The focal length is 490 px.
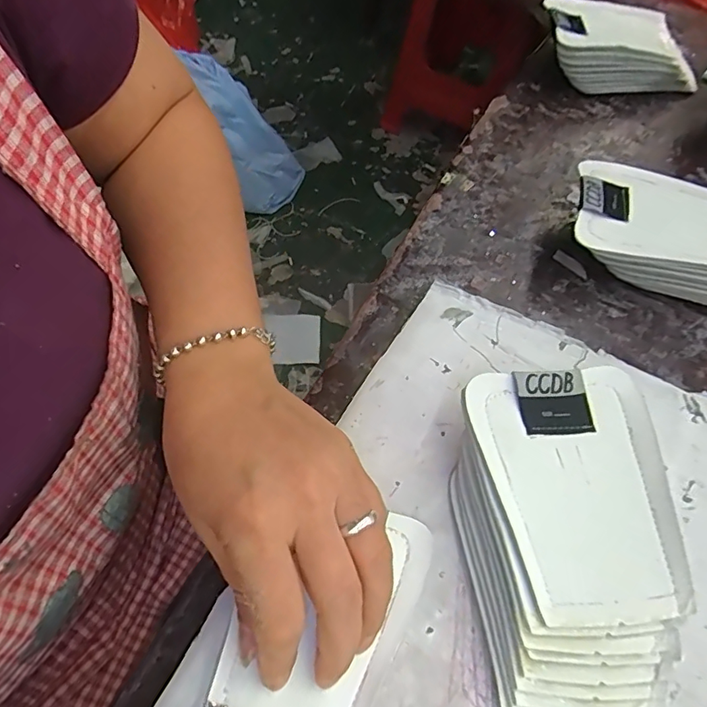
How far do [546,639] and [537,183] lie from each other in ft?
1.063

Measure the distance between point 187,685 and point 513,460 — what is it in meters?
0.175

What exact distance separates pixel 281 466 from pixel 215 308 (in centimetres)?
9.6

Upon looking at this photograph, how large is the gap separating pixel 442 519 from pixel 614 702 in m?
0.094

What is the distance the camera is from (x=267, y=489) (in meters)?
0.191

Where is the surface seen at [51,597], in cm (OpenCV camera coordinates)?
(-14.2, 11.4, 22.8)

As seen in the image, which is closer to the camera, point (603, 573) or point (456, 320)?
point (603, 573)

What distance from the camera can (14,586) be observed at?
8.18 inches

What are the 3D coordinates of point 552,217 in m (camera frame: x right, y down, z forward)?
(0.151, -0.104, 0.384)

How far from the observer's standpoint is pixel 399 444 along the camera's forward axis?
0.271 meters

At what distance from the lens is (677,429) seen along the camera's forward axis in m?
0.281

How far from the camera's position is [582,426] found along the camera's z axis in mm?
242

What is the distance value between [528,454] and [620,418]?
0.050 m

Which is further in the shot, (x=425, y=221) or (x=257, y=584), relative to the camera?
(x=425, y=221)

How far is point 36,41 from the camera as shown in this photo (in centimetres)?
18.4

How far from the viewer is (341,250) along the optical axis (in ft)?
4.172

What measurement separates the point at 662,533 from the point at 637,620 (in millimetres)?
38

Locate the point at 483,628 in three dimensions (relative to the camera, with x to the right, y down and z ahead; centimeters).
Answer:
(5.8, 12.4, 23.1)

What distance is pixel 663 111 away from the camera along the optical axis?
0.450m

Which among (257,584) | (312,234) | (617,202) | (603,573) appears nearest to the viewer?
(257,584)

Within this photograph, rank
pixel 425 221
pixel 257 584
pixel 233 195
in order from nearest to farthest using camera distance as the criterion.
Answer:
pixel 257 584 → pixel 233 195 → pixel 425 221

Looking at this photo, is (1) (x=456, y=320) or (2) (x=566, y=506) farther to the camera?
(1) (x=456, y=320)

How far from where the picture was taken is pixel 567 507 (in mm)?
226
